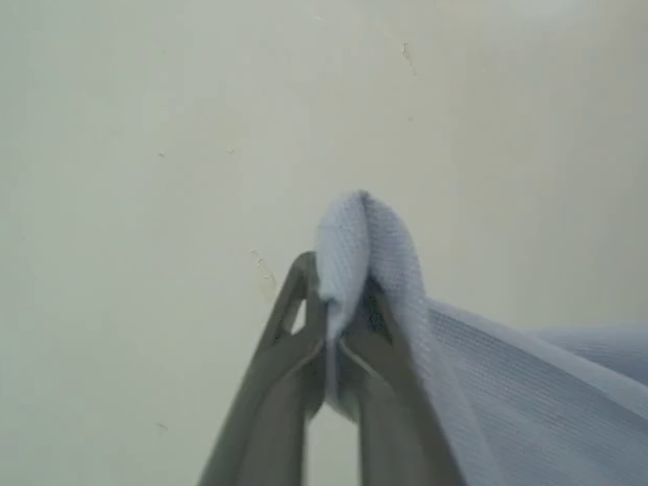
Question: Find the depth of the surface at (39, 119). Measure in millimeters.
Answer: 549 millimeters

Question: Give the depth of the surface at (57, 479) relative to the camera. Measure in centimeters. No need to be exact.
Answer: 51 centimeters

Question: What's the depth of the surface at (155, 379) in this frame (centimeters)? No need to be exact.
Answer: 56 centimeters

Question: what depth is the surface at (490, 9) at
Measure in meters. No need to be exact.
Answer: 0.77 meters

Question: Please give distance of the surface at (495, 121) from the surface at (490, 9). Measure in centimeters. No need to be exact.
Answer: 19 centimeters

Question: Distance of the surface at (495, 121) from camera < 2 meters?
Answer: Yes

